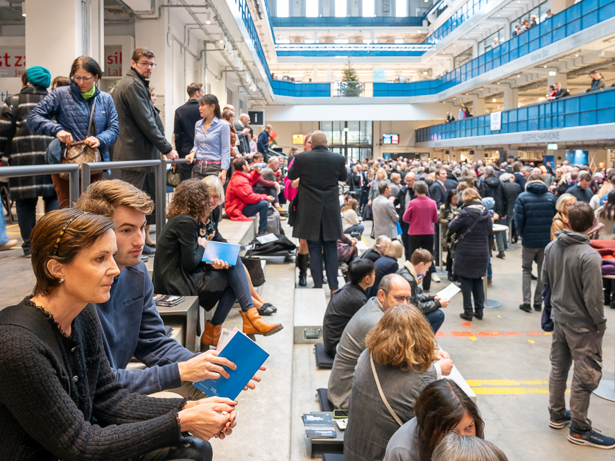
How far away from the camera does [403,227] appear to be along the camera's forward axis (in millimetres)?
10811

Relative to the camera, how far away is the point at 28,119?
4.21m

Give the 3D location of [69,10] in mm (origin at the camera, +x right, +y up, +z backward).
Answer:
(-3549, 3292, -8191)

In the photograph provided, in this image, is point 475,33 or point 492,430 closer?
point 492,430

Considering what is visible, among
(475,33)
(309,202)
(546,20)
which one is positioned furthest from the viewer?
(475,33)

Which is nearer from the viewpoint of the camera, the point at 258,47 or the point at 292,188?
the point at 292,188

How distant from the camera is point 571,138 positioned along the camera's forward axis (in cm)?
1898

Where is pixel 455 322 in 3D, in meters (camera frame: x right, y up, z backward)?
(2.24, -1.38, -8.13)

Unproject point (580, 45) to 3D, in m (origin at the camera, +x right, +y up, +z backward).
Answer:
(9.50, 6.44, -18.68)

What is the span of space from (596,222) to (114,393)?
808 centimetres

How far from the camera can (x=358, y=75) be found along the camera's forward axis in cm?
4457

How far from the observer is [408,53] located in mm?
41679

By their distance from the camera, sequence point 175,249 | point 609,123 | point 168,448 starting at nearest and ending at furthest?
point 168,448 < point 175,249 < point 609,123

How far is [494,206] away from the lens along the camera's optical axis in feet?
41.0

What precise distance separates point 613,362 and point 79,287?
6.66m

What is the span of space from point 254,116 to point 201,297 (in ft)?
88.6

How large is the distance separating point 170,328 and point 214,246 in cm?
103

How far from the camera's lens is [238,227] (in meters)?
8.44

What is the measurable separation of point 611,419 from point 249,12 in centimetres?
1870

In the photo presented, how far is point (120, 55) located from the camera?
12.3 m

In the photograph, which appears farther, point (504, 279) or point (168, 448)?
point (504, 279)

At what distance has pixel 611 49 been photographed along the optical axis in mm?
19367

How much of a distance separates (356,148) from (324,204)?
38720 millimetres
